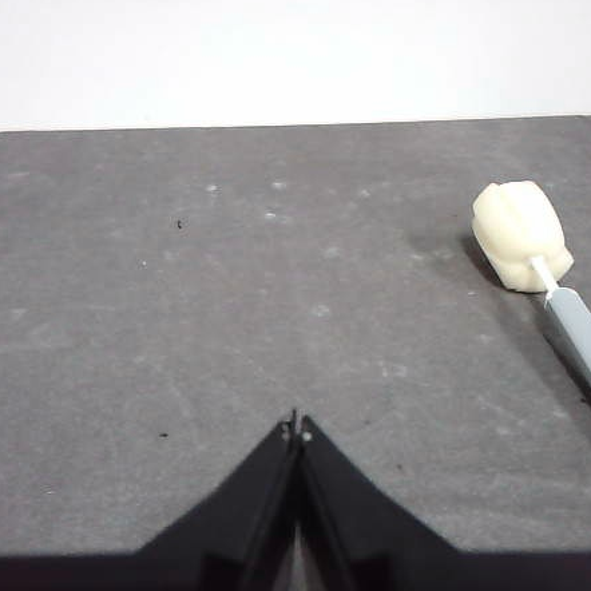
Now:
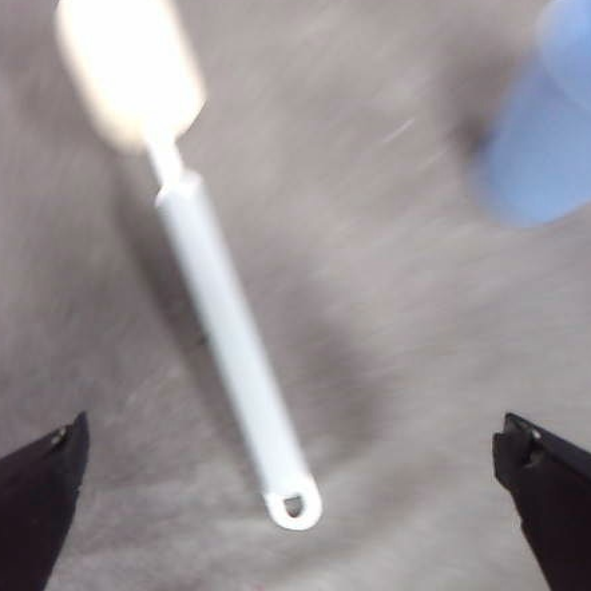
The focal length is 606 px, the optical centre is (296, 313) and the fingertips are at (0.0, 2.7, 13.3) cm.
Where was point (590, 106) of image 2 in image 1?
out of view
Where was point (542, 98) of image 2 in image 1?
out of view
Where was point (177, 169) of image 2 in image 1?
[555, 285]
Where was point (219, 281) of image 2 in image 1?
out of view
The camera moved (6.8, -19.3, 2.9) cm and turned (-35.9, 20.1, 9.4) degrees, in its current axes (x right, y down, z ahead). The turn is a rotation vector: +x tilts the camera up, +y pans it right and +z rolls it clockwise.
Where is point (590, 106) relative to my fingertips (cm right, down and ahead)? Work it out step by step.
Match in image 1: out of view, so can't triangulate
Depth by eye: about 25.1 cm
Right of the camera = (x - centre x) * depth / focal length = (590 - 296) * 25.1 / 606 = 12.2 cm
Down from the camera = (y - centre y) * depth / focal length = (106 - 313) * 25.1 / 606 = -8.6 cm
From the fingertips = (right, down, depth) - fingertips = (12.2, -8.6, 25.1) - (0.0, 2.7, 13.3) = (12.2, -11.3, 11.8) cm
Between the fingers? no
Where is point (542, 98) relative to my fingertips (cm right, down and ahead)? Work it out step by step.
Match in image 1: out of view, so can't triangulate
Depth by eye: about 26.9 cm
Right of the camera = (x - centre x) * depth / focal length = (542 - 296) * 26.9 / 606 = 10.9 cm
Down from the camera = (y - centre y) * depth / focal length = (98 - 313) * 26.9 / 606 = -9.5 cm
From the fingertips = (right, down, depth) - fingertips = (10.9, -9.5, 26.9) - (0.0, 2.7, 13.3) = (10.9, -12.2, 13.6) cm
Between the fingers? no
